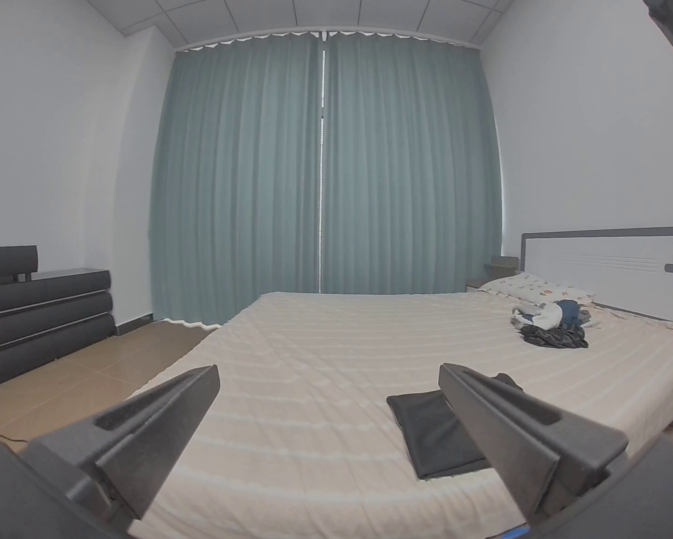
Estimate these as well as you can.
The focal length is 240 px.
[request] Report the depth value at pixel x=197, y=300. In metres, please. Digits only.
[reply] 1.98
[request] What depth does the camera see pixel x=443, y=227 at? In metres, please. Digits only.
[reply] 1.97
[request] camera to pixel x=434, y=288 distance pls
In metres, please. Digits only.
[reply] 2.02
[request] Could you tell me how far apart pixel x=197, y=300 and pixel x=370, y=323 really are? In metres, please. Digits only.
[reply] 1.68
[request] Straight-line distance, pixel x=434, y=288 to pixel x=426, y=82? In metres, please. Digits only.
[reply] 1.93
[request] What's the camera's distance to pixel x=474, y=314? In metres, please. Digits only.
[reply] 1.13
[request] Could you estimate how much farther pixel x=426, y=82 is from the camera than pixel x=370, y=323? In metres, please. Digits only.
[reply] 0.76
